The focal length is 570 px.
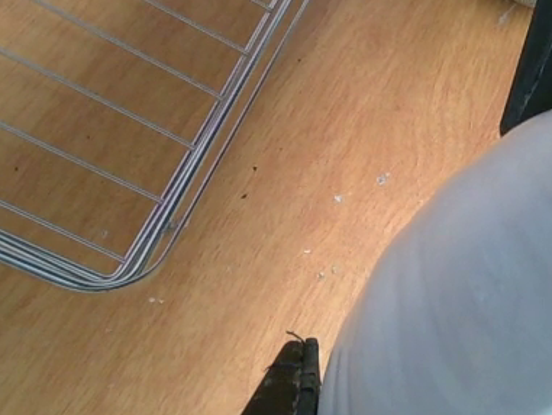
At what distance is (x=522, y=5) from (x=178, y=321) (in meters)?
0.309

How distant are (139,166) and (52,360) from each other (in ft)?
0.311

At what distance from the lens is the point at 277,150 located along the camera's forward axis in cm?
30.5

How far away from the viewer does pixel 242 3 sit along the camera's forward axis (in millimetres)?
322

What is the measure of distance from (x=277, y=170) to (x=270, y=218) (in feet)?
0.086

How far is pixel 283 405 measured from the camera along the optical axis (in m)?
0.070

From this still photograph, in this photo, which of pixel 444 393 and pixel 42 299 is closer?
pixel 444 393

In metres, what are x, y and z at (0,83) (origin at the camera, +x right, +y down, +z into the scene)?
(-0.131, -0.060, 0.281)

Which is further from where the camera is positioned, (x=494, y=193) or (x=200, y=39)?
(x=200, y=39)

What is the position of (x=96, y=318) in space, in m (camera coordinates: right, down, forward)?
(-0.079, 0.049, 0.266)

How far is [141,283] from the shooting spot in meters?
0.274

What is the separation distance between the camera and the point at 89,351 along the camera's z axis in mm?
262

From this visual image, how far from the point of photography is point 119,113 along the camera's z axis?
0.954 feet

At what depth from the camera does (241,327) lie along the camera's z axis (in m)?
0.279

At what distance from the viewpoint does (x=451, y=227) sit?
2.58 inches

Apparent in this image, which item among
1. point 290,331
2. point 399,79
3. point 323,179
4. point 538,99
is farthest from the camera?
point 399,79

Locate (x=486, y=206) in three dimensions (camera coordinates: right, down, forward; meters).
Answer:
(0.024, 0.000, 0.064)

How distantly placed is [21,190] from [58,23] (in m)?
0.089

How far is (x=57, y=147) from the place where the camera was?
28.1 cm

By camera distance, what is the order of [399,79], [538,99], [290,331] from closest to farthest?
[538,99] < [290,331] < [399,79]

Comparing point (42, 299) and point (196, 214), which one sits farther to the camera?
point (196, 214)

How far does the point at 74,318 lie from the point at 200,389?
64 millimetres

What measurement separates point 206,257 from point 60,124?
0.095 meters
